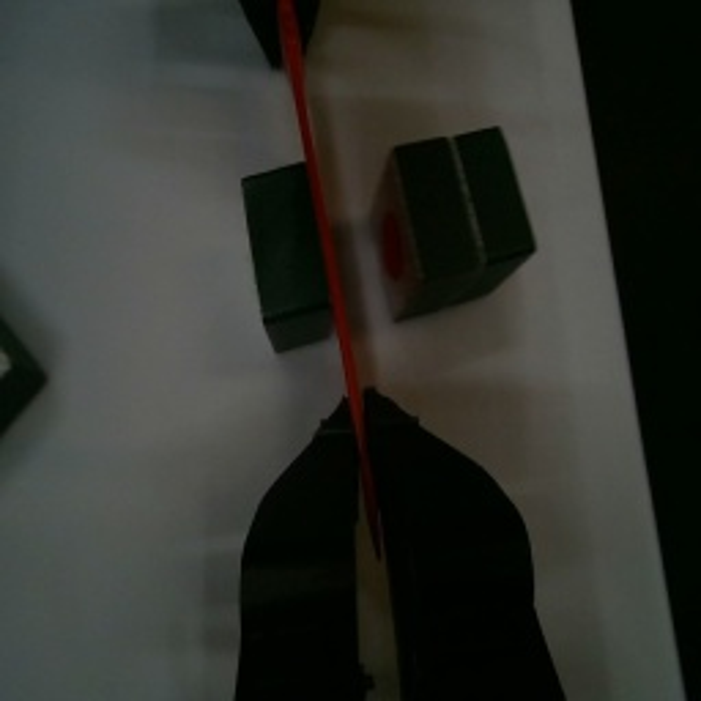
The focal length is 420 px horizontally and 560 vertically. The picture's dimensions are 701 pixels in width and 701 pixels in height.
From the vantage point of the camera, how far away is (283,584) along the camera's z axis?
7.1 cm

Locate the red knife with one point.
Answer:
[327, 247]

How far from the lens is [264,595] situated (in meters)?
0.070

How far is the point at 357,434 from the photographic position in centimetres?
11.5

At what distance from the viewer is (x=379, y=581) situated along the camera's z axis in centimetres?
14.7

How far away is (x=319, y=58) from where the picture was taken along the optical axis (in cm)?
17.5

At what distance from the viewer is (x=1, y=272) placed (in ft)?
0.502

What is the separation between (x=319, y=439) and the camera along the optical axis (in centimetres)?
10.9
